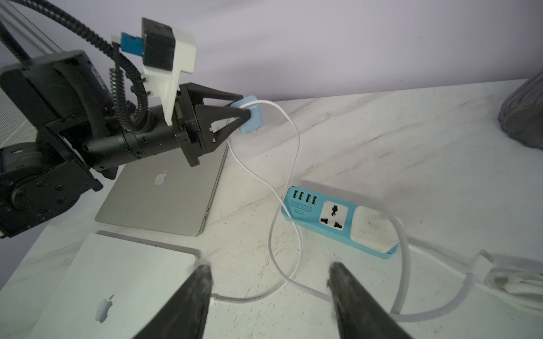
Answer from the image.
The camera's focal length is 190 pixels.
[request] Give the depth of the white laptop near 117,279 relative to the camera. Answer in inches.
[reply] 14.1 inches
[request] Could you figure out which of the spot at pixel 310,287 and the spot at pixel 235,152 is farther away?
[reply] the spot at pixel 235,152
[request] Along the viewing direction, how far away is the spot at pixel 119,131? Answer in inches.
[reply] 8.9 inches
